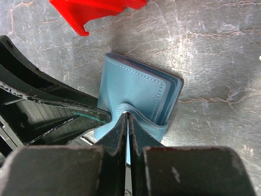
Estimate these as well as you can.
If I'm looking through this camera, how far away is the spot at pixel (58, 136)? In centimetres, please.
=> 15.5 cm.
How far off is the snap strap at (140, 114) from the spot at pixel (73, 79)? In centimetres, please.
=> 12.6 cm.
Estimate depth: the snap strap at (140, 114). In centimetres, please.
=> 14.5 cm.
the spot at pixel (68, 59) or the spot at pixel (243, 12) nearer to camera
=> The spot at pixel (243, 12).
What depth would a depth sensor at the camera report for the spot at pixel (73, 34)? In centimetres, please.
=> 19.8 cm.
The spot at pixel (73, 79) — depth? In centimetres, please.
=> 22.4 cm.
